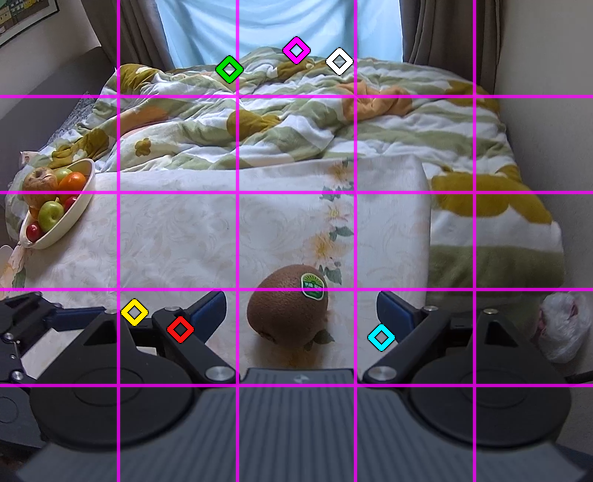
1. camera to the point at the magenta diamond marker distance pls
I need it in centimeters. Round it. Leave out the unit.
120
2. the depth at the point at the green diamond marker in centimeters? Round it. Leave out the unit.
101
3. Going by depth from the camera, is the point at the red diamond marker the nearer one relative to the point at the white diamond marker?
Yes.
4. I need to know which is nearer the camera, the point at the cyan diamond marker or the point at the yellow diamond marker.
point at the cyan diamond marker
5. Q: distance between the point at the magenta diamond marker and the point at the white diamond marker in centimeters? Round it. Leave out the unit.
45
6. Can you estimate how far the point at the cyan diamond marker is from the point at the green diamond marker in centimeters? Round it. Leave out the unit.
117
